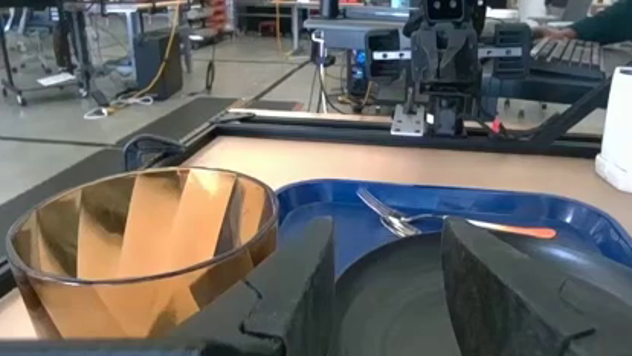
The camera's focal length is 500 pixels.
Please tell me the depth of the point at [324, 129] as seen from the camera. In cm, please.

89.4 centimetres.

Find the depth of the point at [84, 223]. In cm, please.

19.9 centimetres.

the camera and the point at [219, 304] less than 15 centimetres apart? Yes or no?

Yes.

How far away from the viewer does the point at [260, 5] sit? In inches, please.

238.7 inches.

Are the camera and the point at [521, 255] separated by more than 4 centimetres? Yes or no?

Yes.

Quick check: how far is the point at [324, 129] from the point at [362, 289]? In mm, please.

548 millimetres.

